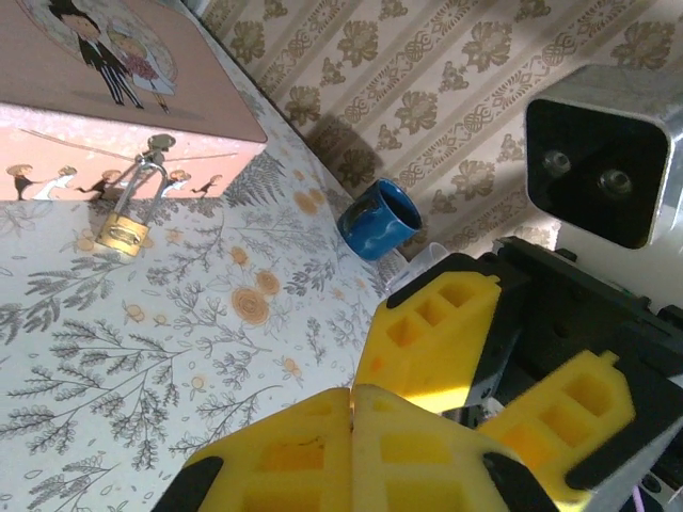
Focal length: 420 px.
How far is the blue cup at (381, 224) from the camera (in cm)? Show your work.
True size ≈ 8.5 cm
Endpoints: (357, 198), (400, 244)
Apparent size = √((400 - 357)² + (244 - 198)²) = 63 px
Distance = focal length × true size / apparent size = 420 × 8.5 / 63 = 56.7 cm
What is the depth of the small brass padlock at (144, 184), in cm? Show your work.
True size ≈ 9.3 cm
Endpoints: (116, 248), (167, 134)
Apparent size = √((167 - 116)² + (248 - 134)²) = 125 px
Distance = focal length × true size / apparent size = 420 × 9.3 / 125 = 31.2 cm
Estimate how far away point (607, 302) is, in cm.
13.1
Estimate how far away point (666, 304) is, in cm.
14.5
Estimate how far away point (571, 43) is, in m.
0.563
